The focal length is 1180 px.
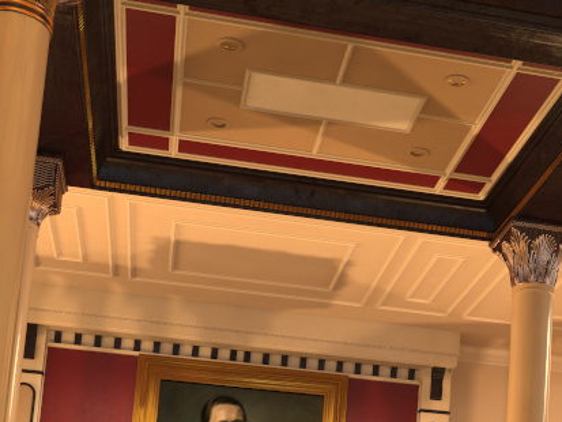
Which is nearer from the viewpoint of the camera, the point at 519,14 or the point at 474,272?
the point at 519,14

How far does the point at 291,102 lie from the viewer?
364 inches

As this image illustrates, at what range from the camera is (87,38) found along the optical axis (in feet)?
27.2

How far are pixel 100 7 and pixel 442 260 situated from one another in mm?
5277

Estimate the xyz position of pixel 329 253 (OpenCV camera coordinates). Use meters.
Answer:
(0.50, 0.43, 12.46)

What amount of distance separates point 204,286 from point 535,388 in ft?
16.7

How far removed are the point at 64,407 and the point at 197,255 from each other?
2.74 m

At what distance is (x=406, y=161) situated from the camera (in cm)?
1000

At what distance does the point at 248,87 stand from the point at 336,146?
1.06 metres

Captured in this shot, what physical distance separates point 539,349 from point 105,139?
3.91 meters

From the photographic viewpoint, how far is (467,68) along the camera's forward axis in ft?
28.0

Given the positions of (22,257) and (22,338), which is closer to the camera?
(22,257)

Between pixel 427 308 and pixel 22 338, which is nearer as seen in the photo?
pixel 22 338

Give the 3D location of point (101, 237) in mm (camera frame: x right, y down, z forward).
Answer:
(-1819, 299, 12608)

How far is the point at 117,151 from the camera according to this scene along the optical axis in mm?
10296

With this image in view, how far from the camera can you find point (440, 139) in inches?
377

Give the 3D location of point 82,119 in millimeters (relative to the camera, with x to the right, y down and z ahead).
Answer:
(-1424, -614, 9142)

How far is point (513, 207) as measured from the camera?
10066 millimetres

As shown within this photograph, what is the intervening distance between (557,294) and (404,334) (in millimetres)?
2202

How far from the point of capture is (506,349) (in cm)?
1511

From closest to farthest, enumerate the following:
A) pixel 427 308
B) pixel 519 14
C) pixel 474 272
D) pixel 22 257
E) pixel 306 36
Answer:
pixel 22 257
pixel 519 14
pixel 306 36
pixel 474 272
pixel 427 308

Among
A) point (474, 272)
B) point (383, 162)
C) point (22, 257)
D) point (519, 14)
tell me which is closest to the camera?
point (22, 257)

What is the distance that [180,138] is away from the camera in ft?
32.6
